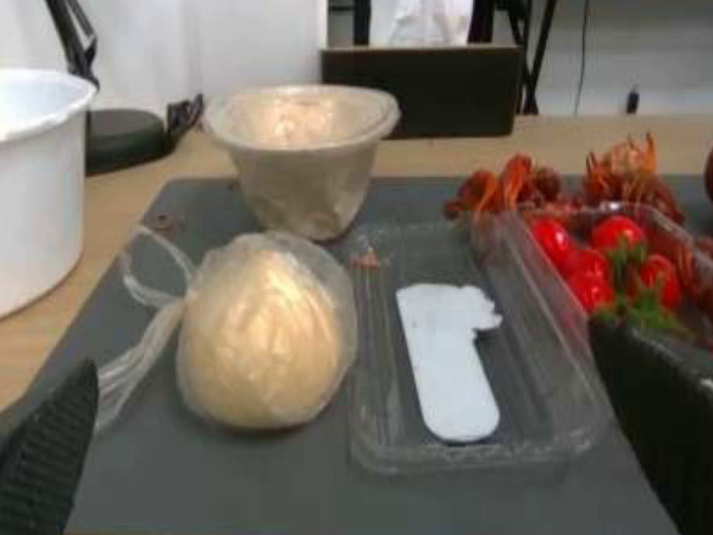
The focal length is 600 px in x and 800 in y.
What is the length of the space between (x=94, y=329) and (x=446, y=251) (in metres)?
0.23

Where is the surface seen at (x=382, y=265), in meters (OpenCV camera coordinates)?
(0.016, -0.001, 0.414)

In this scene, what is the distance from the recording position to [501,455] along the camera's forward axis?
24.5 cm

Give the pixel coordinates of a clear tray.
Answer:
(462, 347)

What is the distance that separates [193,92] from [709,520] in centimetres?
75.6

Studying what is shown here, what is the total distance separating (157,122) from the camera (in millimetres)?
646

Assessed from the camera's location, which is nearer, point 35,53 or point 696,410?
point 696,410

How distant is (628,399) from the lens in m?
0.11

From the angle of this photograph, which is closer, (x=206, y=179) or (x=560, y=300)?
(x=560, y=300)

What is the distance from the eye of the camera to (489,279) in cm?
38.6

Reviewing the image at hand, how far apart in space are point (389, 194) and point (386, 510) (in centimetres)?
33.6

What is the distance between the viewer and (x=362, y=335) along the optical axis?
0.33m

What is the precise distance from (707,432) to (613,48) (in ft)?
9.85

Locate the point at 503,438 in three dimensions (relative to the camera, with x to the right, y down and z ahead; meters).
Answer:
(0.064, 0.057, 0.267)

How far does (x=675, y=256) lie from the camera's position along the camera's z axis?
38.5 cm

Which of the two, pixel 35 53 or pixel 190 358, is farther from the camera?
pixel 35 53

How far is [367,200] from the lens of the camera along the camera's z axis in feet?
1.75

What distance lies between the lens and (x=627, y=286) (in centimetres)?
35.0
